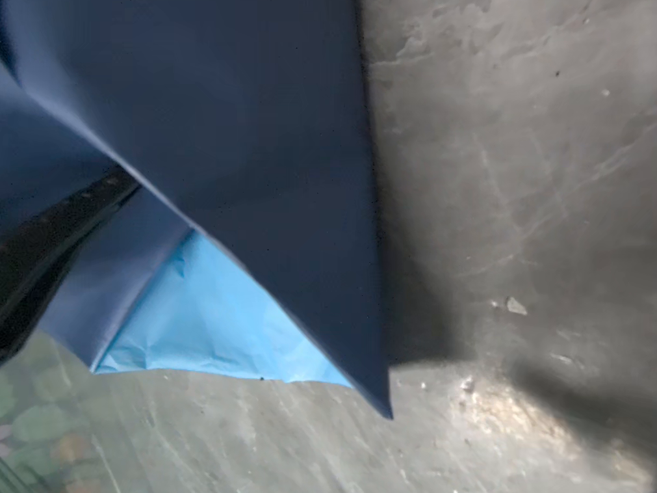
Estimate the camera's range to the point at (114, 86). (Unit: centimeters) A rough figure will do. 10 cm.
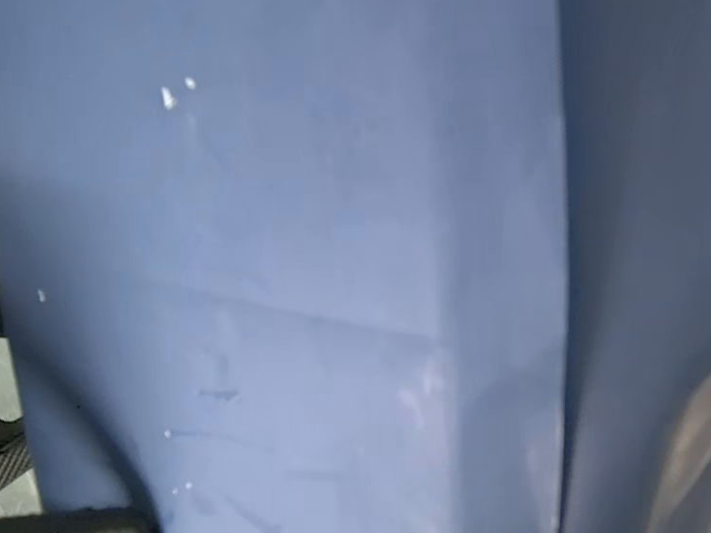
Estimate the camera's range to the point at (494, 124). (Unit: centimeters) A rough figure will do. 6 cm.
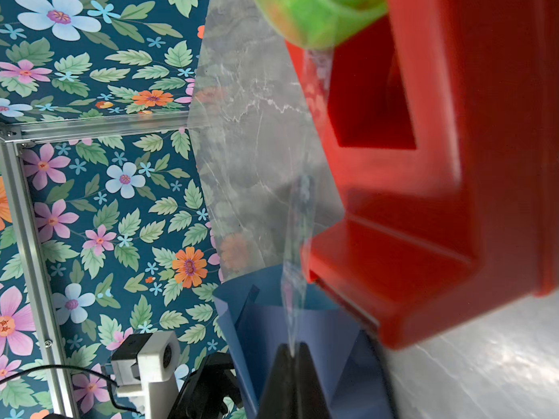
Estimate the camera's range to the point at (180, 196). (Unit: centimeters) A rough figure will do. 78 cm.
